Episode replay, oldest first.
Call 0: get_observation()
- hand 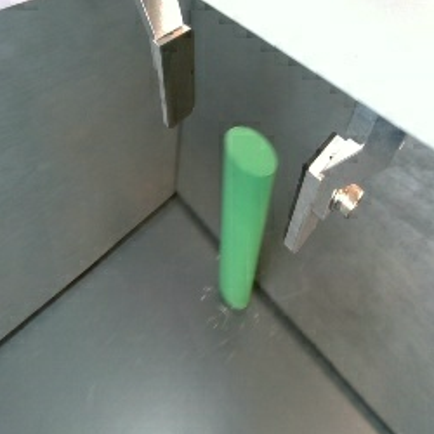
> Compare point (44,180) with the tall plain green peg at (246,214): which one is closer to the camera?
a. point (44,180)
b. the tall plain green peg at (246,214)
b
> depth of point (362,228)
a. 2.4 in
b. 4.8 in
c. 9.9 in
c
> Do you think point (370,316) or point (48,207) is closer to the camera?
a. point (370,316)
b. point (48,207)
a
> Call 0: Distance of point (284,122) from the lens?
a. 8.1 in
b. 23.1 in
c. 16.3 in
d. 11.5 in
d
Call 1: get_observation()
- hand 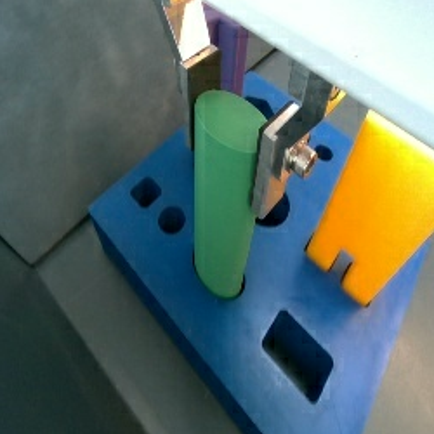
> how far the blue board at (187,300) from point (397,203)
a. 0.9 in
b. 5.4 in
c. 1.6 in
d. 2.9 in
b
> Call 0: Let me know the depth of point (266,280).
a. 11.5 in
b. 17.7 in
a
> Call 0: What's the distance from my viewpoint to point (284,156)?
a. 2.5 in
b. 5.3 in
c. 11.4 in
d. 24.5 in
c
